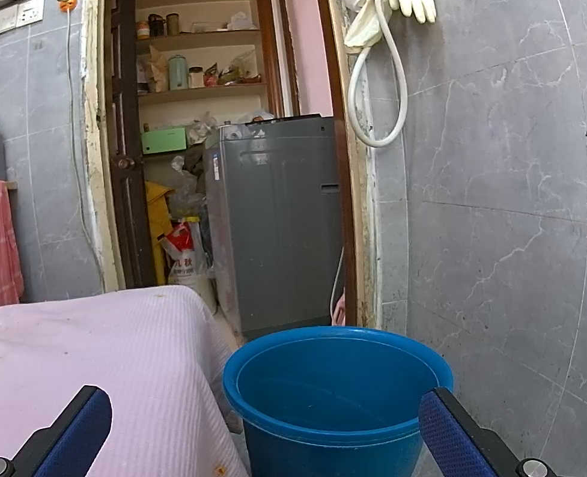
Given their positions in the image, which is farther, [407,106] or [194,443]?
[407,106]

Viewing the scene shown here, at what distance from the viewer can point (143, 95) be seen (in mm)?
1930

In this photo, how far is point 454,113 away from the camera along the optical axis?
0.769 metres

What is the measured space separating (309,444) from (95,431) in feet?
0.794

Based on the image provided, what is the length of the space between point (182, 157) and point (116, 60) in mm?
623

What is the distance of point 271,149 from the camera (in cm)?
130.0

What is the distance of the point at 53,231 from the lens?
2.618 ft

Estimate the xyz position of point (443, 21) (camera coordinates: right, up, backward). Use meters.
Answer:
(0.361, 0.521, -0.716)

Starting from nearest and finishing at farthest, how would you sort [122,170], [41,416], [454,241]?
[41,416], [454,241], [122,170]

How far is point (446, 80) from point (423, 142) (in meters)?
0.191

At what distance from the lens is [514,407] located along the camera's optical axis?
2.048ft

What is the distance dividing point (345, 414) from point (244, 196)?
0.907 m

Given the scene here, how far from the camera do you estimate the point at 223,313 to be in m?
1.796

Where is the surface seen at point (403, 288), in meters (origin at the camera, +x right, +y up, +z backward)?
(0.330, -0.143, -1.066)

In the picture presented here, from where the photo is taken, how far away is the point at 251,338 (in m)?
1.363

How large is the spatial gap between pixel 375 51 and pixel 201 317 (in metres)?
0.886

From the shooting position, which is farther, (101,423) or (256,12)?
(256,12)

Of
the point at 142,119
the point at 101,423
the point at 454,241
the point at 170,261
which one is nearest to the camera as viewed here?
the point at 101,423

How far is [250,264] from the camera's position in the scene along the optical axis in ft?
4.341

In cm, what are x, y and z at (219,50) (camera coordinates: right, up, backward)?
(-44.0, 121.8, -211.7)

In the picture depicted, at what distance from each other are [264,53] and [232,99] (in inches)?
14.14

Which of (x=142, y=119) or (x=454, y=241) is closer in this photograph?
(x=454, y=241)

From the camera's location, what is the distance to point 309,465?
29.7 centimetres
